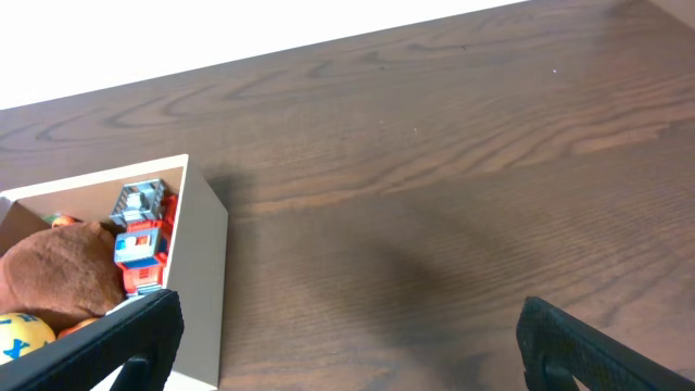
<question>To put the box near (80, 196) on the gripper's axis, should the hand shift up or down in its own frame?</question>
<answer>Move down.</answer>
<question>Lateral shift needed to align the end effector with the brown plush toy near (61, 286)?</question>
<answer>Best guess: 23.5 cm left.</answer>
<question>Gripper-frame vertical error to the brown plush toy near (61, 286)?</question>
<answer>Move 11.8 cm down.</answer>
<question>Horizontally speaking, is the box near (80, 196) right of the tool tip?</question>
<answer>no</answer>
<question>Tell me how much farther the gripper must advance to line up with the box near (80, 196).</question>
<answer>About 23.5 cm, forward only.</answer>
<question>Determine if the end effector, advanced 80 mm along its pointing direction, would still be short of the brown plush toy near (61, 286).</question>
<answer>yes</answer>
